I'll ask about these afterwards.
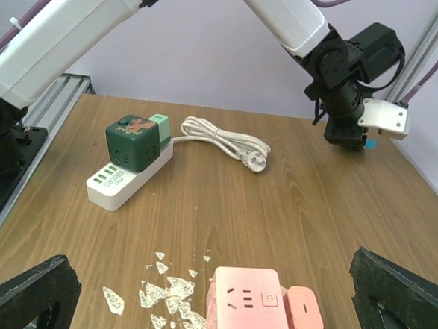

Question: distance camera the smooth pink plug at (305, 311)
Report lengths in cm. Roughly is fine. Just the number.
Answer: 26

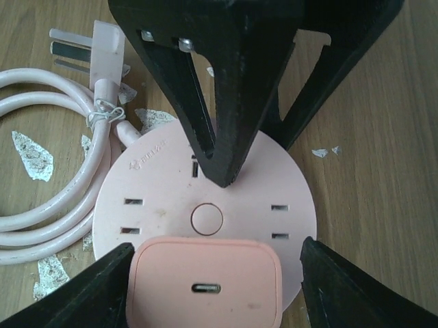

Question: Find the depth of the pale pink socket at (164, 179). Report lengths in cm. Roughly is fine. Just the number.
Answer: 12

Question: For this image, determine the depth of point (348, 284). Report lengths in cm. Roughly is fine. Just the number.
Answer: 7

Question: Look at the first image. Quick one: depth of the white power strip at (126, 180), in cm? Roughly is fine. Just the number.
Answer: 40

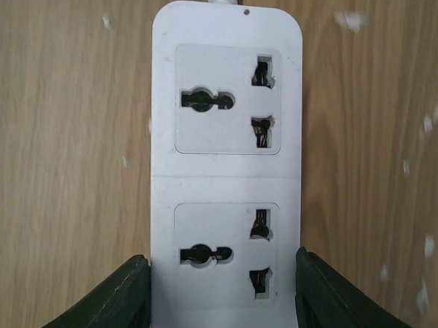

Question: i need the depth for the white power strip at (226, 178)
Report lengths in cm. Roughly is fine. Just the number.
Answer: 9

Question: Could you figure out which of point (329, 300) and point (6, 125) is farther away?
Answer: point (6, 125)

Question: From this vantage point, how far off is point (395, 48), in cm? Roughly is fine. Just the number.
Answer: 13

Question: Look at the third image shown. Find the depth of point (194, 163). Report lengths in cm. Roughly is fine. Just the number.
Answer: 9

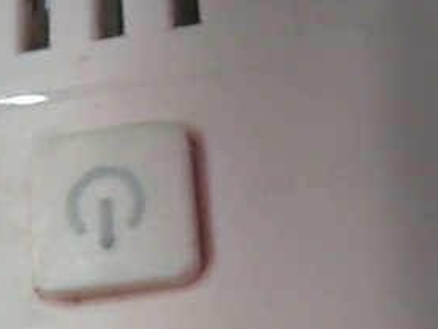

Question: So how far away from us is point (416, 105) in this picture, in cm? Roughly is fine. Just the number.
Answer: 5

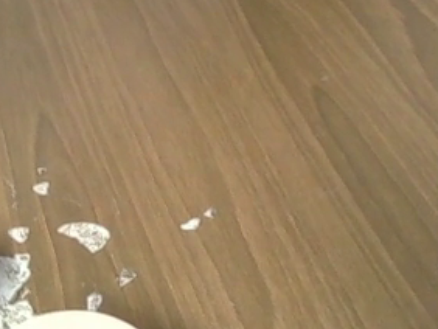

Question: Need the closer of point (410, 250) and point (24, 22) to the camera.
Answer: point (410, 250)

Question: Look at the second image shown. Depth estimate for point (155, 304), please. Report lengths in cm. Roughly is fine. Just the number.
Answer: 7

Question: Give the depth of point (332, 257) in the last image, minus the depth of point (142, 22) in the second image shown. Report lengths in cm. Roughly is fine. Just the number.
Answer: 20

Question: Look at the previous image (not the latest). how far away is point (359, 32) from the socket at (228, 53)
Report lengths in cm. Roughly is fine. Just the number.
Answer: 1

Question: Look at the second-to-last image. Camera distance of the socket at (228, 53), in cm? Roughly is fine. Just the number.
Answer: 5

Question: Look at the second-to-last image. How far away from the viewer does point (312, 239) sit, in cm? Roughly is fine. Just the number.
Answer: 4

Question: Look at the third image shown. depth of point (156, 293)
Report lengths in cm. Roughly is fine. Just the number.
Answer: 9

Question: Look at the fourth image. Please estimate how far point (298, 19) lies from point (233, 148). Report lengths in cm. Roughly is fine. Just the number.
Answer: 1

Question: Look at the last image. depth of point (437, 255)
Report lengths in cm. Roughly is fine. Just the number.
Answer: 27

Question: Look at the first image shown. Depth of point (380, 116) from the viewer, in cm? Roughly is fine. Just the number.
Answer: 48

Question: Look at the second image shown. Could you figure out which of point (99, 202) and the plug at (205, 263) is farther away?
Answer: point (99, 202)

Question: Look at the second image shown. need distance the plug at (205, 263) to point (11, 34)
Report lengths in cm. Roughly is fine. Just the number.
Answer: 20

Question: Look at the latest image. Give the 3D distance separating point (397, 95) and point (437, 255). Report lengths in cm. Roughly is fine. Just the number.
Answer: 9

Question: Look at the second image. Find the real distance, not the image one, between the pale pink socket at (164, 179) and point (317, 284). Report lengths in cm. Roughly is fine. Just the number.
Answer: 8

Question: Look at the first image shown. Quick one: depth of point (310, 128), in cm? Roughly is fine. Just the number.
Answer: 66

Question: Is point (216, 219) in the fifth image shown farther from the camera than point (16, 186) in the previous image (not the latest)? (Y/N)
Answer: Y

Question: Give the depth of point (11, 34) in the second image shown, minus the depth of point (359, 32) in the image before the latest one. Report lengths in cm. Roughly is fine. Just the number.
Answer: 12

